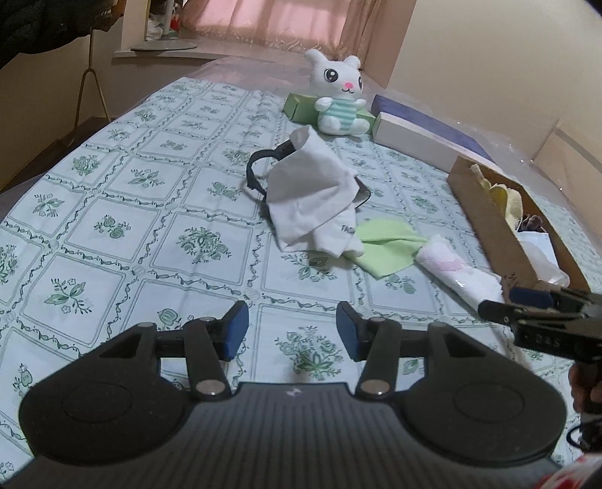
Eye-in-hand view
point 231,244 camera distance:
26.2 centimeters
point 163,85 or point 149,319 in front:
point 149,319
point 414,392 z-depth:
5.5 centimeters
